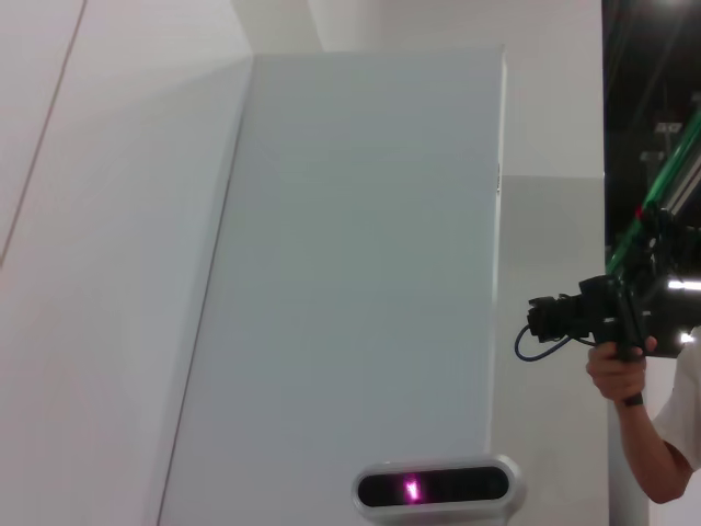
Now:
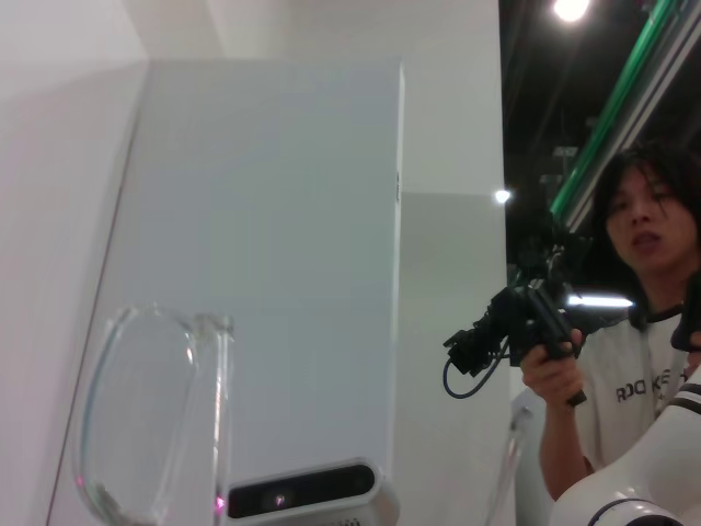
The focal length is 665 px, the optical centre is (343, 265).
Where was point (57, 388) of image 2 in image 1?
[174, 372]
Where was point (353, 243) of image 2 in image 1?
[452, 237]
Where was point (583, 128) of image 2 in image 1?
[688, 104]
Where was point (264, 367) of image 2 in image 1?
[364, 358]
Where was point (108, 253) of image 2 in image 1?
[218, 245]
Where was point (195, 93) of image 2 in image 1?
[297, 88]
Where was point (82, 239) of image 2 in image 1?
[195, 232]
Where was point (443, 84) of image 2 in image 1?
[539, 64]
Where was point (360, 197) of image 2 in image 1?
[460, 190]
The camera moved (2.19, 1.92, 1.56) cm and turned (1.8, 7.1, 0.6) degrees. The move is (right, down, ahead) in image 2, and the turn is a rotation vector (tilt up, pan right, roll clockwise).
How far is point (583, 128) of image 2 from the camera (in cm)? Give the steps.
In image 1: (688, 104)
Lens distortion: small
Corrected for the turn = (688, 104) rotated by (-1.8, -7.1, -0.6) degrees = (586, 131)
Shift in x = 586 - 583 = 3 px, too small to triangulate
Depth by eye: about 529.1 cm
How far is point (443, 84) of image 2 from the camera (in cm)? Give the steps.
In image 1: (539, 64)
Lens distortion: small
Corrected for the turn = (539, 64) rotated by (-1.8, -7.1, -0.6) degrees = (449, 90)
Shift in x = 449 - 443 = 6 px, too small to triangulate
Depth by eye: about 245.3 cm
